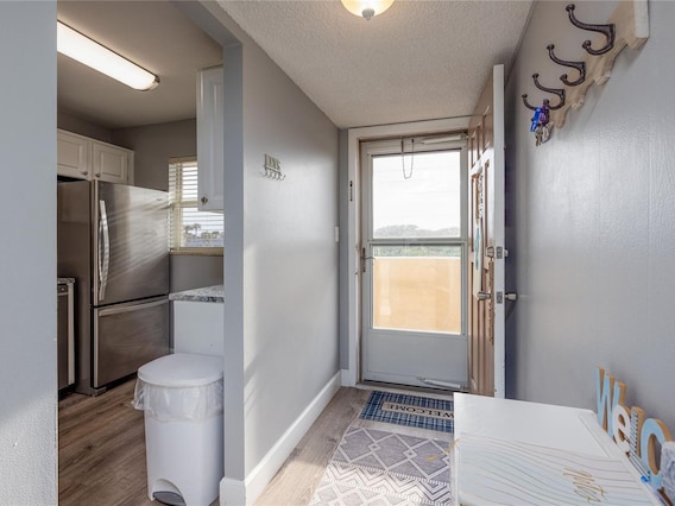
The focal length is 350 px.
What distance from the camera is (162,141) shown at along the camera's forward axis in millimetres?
3346

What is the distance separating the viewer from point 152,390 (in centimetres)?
159

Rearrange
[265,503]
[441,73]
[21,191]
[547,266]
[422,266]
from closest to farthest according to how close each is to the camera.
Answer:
[21,191]
[547,266]
[265,503]
[441,73]
[422,266]

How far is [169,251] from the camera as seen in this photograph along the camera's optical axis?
339 centimetres

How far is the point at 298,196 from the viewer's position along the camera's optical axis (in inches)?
86.2

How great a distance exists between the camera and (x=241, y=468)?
1591 mm

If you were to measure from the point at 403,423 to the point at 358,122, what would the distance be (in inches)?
89.0

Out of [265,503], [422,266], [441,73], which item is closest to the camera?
[265,503]

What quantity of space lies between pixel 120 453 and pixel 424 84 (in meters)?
2.81

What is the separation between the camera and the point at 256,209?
1690mm

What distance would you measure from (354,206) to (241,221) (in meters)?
1.54

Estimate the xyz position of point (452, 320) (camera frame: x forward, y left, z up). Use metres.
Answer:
(2.91, -0.94, -0.55)

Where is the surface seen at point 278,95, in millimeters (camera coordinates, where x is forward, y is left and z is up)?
(1922, 322, 860)

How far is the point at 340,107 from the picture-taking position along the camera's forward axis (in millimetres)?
2500

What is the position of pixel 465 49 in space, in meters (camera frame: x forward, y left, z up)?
(1.74, -0.63, 1.00)

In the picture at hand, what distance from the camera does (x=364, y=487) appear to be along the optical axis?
1757mm

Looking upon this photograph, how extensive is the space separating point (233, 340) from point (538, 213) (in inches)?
54.5

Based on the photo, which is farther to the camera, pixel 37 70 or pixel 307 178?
pixel 307 178

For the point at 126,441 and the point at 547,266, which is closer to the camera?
the point at 547,266

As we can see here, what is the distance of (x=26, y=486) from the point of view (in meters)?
0.68

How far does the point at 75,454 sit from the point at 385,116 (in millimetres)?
2961

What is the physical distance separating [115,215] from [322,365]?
2.08 metres

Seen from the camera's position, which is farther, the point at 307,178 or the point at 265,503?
the point at 307,178
